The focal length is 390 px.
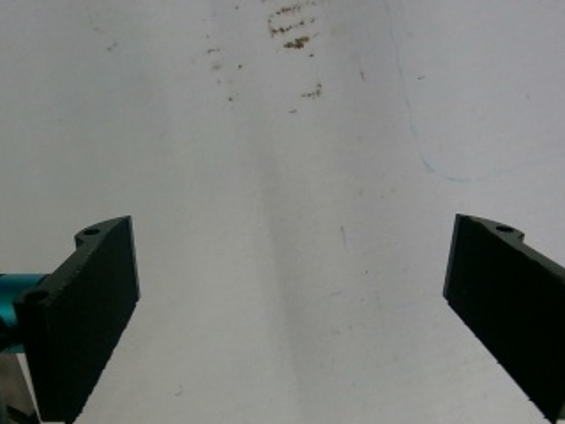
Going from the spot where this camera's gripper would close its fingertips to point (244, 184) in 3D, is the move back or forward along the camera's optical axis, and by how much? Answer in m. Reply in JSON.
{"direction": "forward", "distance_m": 0.143}

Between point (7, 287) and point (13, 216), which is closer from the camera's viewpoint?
point (7, 287)

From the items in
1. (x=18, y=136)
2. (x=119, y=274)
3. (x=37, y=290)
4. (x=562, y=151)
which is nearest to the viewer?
(x=37, y=290)

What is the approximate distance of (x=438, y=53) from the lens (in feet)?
0.86

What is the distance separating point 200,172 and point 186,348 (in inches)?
4.84

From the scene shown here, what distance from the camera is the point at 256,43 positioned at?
0.812 feet

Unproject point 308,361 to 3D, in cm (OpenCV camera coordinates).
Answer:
(1.7, 10.5, 27.2)

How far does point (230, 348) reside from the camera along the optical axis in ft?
0.87

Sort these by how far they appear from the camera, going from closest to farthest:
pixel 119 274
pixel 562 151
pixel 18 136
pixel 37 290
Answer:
pixel 37 290
pixel 119 274
pixel 18 136
pixel 562 151

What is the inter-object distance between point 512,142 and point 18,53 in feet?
1.09

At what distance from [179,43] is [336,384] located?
25.6 centimetres

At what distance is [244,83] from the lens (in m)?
0.25

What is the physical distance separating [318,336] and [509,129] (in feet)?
0.63

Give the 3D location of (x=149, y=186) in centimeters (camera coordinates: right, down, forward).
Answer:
(-8.9, -1.7, 24.9)

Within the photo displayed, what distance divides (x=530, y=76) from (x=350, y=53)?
12.2cm

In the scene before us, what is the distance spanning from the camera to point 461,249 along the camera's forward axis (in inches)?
4.07

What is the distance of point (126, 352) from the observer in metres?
0.26

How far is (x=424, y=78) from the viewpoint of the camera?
0.858 feet

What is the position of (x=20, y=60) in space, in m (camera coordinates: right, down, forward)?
(-0.170, -0.098, 0.233)

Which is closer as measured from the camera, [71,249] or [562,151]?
[71,249]

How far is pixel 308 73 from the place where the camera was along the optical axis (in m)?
0.25

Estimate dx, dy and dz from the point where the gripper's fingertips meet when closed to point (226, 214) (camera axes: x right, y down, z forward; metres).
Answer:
(-0.037, -0.005, 0.144)

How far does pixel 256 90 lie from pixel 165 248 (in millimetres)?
121

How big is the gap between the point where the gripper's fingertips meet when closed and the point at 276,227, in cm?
14.8

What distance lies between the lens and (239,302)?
0.26 meters

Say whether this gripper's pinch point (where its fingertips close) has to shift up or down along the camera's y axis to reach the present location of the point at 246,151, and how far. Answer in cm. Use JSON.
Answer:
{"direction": "up", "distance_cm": 4.7}

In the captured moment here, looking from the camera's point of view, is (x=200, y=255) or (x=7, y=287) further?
(x=200, y=255)
